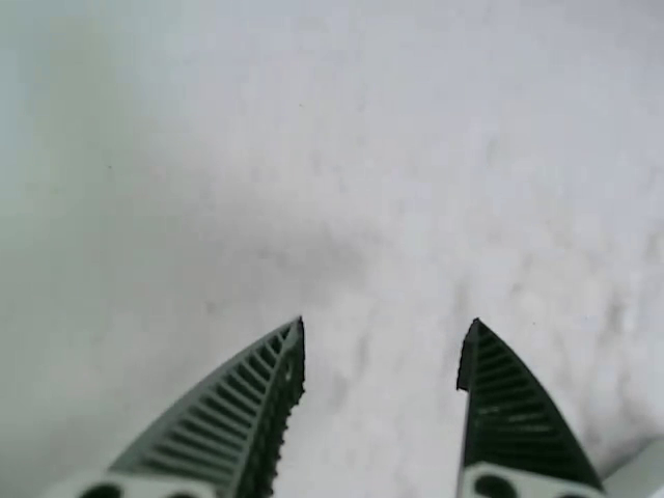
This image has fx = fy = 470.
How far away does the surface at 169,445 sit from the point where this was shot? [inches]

The camera is 3.4 inches from the surface at 169,445.

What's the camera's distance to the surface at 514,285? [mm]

Looks like 161 millimetres.

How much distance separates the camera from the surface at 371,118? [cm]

That's 16.2 centimetres.

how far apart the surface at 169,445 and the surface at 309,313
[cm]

My estimate is 7.9 centimetres.

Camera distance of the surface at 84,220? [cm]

It's 16.1 centimetres away.

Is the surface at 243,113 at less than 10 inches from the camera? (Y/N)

Y

